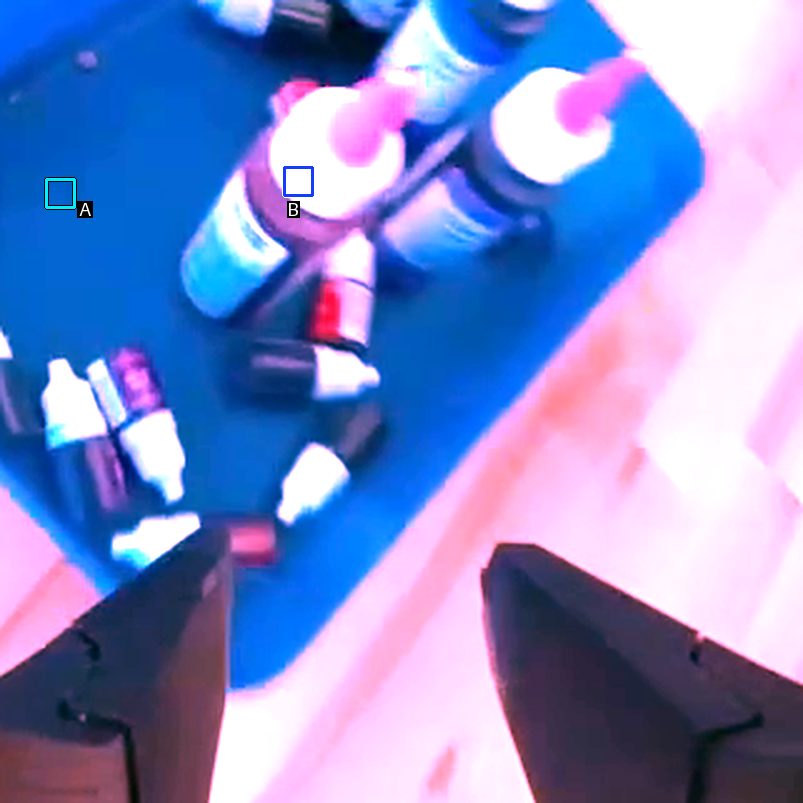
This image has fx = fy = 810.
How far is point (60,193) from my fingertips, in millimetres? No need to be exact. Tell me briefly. Roughly 197mm.
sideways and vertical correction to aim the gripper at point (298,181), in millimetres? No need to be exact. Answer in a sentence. Shift 9mm to the left and 44mm up.
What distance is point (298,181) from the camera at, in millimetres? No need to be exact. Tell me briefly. Maybe 191mm.
